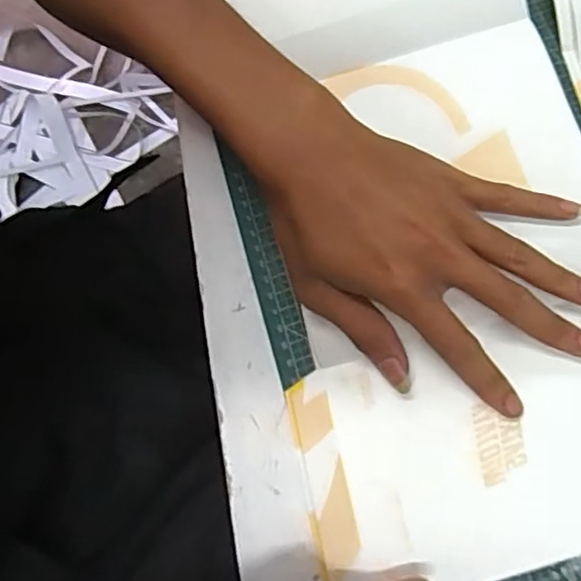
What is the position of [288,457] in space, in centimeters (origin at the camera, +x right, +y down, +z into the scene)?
(0.2, 8.6, 34.3)

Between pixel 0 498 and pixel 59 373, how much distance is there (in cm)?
7.8

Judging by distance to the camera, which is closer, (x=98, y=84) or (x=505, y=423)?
(x=505, y=423)

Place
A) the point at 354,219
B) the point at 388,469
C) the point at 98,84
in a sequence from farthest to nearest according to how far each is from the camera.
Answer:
the point at 98,84
the point at 388,469
the point at 354,219

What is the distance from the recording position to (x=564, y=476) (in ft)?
0.96

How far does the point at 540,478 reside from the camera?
0.967ft

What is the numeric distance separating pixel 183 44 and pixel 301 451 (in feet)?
0.70

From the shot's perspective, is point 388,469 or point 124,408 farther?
point 124,408

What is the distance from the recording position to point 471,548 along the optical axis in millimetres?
298

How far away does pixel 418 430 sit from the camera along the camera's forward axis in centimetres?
31.4

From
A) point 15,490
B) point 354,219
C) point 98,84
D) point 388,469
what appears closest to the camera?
point 354,219

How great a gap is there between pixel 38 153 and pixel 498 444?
3.761ft

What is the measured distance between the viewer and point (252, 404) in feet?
1.15

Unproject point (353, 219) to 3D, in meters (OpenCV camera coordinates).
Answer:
(0.030, -0.034, 0.278)

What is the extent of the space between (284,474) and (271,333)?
7.3cm

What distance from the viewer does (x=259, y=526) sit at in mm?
337

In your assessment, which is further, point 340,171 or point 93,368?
point 93,368

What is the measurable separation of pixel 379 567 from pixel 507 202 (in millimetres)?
186

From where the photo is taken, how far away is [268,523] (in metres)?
0.34

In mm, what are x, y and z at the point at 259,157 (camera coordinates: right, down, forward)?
(-14, -65, 287)

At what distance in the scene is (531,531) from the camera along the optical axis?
0.29 meters

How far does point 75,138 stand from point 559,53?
1.08 m

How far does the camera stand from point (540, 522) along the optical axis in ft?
0.96
